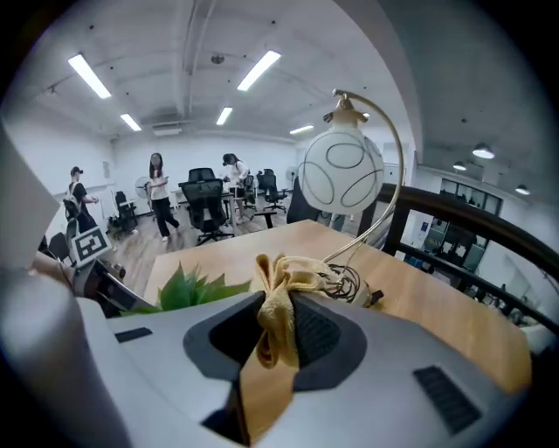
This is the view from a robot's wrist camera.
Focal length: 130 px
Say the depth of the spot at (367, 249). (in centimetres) 46.5 cm.
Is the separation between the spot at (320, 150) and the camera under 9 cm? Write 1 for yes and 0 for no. 0
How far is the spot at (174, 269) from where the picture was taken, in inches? 14.2 in.
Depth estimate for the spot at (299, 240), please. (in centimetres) 55.2 cm.
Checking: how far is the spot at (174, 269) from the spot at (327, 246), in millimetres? 565 mm.
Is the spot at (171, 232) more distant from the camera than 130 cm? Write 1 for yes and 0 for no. 1
